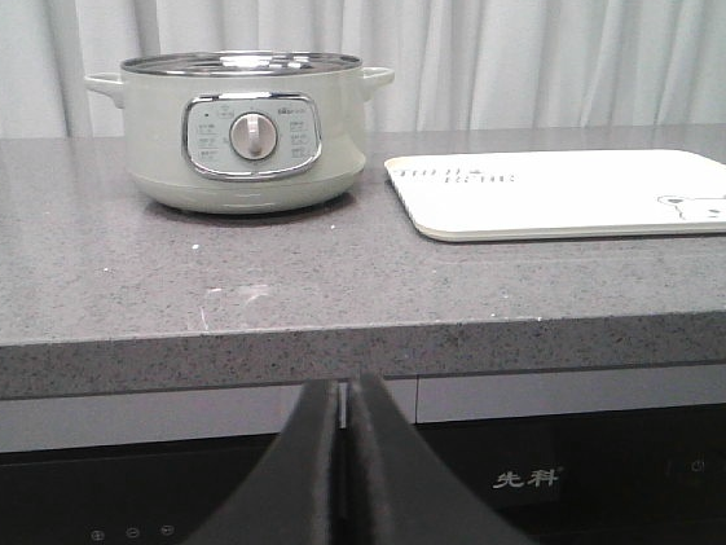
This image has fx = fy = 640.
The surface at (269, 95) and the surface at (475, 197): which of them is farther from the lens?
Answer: Of the surface at (269, 95) and the surface at (475, 197), the one farther from the camera is the surface at (475, 197).
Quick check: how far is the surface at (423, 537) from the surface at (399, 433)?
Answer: The estimated distance from the surface at (399, 433) to the surface at (423, 537) is 1.2 centimetres.
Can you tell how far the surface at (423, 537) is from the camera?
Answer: The surface at (423, 537) lies at roughly 7.0 centimetres from the camera.
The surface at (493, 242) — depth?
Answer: From where the picture was taken, the surface at (493, 242) is about 53.5 centimetres away.
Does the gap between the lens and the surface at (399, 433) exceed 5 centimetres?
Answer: yes
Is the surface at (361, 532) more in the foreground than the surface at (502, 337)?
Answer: yes
